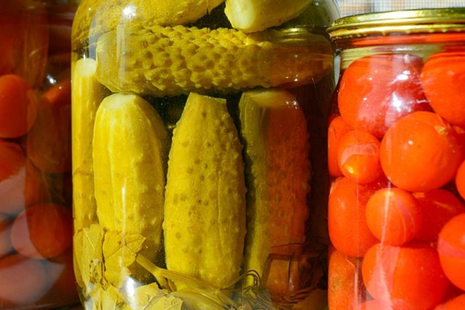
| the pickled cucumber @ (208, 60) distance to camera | 44.6 cm |
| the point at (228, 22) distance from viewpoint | 45.2 cm |
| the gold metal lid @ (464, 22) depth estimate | 40.5 cm |
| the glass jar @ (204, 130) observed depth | 44.4 cm |
